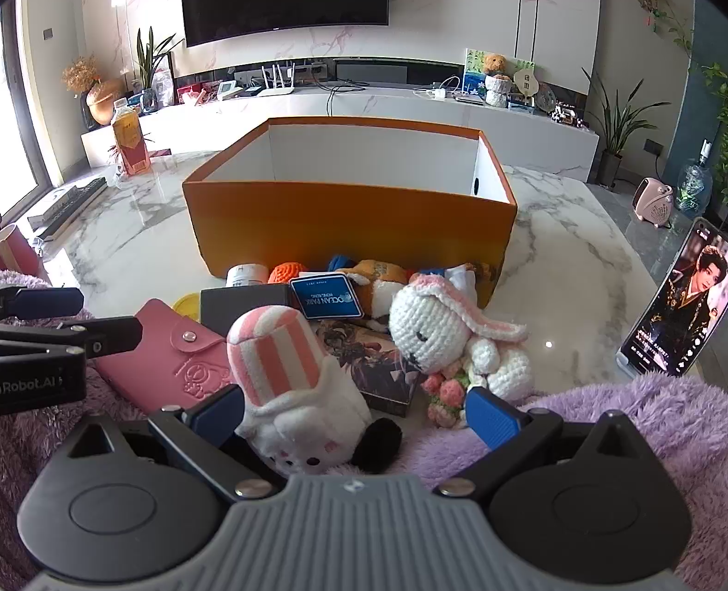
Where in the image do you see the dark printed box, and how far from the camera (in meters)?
(376, 364), 0.254 meters

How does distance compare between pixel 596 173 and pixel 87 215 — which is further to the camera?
pixel 596 173

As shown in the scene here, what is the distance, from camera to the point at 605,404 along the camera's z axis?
0.143 metres

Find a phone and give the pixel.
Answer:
(672, 300)

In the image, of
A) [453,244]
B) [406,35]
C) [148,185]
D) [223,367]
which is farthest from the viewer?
[406,35]

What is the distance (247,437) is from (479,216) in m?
0.231

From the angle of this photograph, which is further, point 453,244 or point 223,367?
point 453,244

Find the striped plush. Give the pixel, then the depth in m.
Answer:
[288, 378], 0.178 m

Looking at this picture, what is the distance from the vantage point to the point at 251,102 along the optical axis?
5.319 ft

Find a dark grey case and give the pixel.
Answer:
(245, 304)

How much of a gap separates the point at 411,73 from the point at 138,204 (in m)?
1.766

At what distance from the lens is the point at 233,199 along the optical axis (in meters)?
0.290

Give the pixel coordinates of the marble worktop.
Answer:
(570, 254)

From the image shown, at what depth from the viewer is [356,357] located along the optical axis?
259 mm

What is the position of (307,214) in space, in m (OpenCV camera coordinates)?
(-0.048, -0.069, 0.290)

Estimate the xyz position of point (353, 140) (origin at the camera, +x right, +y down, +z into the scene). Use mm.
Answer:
(-14, -214, 446)

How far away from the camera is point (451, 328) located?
206 mm

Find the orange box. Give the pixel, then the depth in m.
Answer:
(348, 226), 0.292 m

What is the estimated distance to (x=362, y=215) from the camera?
0.928 ft

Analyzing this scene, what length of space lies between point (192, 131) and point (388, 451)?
2178mm

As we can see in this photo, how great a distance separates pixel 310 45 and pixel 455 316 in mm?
2009

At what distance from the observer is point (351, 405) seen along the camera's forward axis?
19.4 cm

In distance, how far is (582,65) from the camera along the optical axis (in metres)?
1.356
